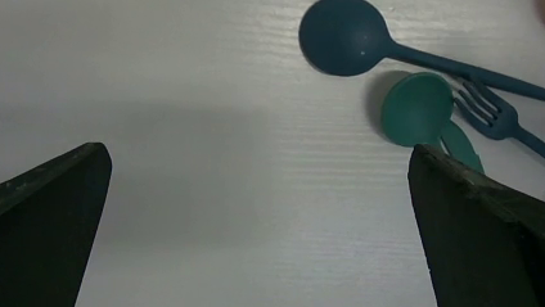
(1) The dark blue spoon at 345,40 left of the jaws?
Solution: no
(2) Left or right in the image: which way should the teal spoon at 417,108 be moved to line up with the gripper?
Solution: left
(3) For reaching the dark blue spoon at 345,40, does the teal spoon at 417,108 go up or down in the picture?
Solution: up
